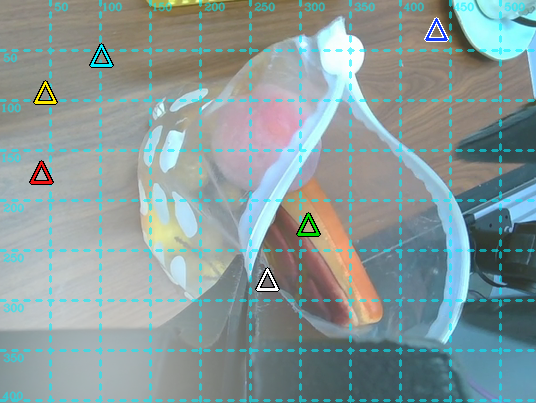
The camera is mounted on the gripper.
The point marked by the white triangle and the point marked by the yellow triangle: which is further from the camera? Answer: point marked by the yellow triangle
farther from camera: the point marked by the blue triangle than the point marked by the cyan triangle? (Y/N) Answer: Y.
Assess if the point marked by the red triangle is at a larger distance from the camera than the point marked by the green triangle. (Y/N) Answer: Y.
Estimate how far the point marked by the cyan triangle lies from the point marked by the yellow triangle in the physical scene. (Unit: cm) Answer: 6.2
